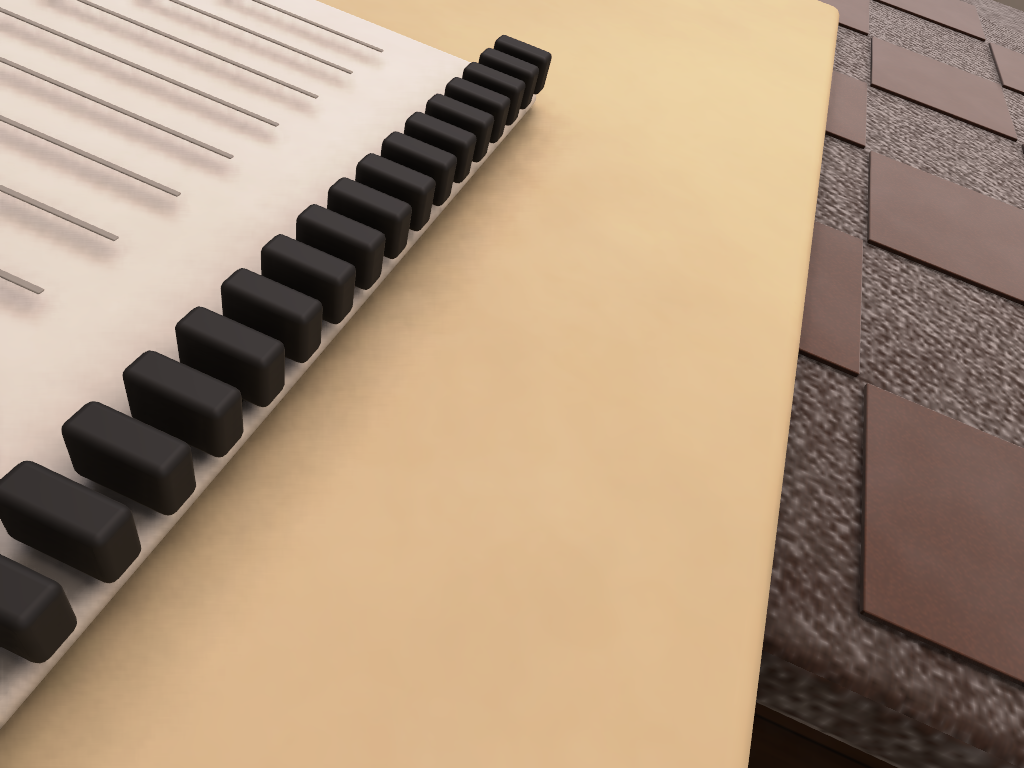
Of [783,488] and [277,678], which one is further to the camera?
[783,488]

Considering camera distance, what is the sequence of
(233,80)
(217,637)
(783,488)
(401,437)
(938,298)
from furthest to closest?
1. (938,298)
2. (233,80)
3. (783,488)
4. (401,437)
5. (217,637)

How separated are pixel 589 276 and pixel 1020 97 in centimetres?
70.9

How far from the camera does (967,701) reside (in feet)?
0.942

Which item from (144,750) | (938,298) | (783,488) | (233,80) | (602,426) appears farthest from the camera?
(938,298)

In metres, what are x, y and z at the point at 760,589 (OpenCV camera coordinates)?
(0.093, 0.077, 0.278)

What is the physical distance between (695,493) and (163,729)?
202mm

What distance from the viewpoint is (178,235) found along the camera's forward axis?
12.37 inches

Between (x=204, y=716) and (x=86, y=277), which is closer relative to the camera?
(x=204, y=716)

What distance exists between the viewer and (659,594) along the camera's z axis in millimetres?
265

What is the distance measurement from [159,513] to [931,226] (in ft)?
1.778

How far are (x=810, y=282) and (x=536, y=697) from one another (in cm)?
32.6

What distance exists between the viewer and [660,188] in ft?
1.500

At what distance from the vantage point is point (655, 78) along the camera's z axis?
1.859 ft

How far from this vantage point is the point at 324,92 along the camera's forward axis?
1.373ft

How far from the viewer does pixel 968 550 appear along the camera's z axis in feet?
1.099

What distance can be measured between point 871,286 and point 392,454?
349 mm

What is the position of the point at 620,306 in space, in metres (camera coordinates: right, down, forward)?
(0.054, -0.039, 0.370)

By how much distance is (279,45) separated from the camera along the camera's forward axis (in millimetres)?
443

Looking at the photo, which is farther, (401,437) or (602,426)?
(602,426)

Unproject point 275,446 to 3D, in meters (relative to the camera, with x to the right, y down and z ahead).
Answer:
(-0.086, 0.023, 0.270)

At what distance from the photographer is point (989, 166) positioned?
652mm

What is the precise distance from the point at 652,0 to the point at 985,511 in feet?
1.766
